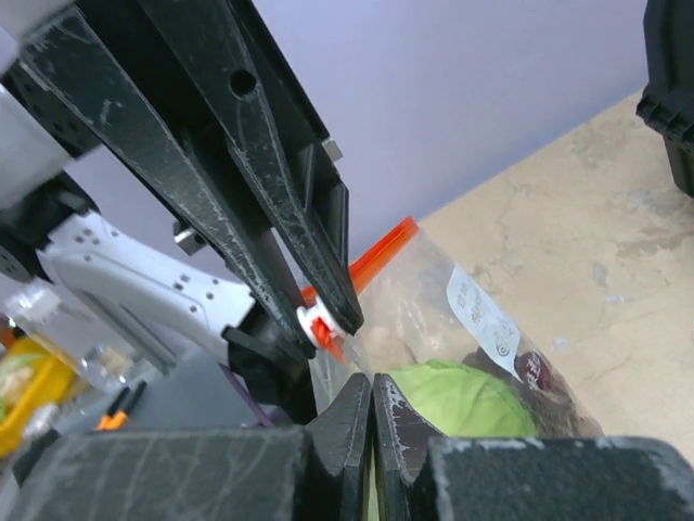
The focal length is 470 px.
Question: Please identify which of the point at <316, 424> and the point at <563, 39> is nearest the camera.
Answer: I'd say the point at <316, 424>.

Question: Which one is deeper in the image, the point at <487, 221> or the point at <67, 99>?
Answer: Probably the point at <487, 221>.

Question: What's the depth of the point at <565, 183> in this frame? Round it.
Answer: Around 60 cm.

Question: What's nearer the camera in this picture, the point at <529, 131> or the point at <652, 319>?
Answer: That would be the point at <652, 319>.

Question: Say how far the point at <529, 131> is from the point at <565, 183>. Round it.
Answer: Somewhere around 15 cm.

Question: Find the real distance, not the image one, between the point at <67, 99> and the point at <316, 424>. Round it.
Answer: Estimated: 12 cm.

